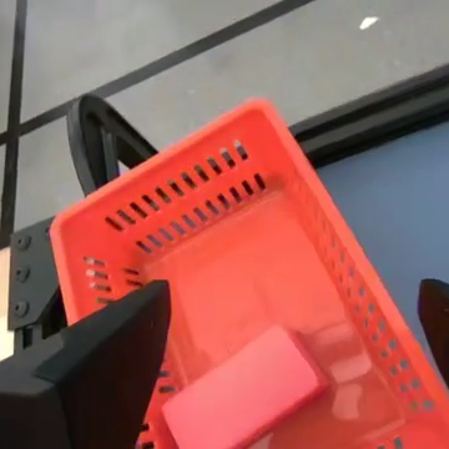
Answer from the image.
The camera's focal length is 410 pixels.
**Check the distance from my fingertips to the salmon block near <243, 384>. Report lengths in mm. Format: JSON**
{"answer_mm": 63}

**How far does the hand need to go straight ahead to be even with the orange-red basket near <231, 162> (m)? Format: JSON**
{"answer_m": 0.095}

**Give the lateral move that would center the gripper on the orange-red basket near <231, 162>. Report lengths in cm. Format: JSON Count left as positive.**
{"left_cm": 2.4}

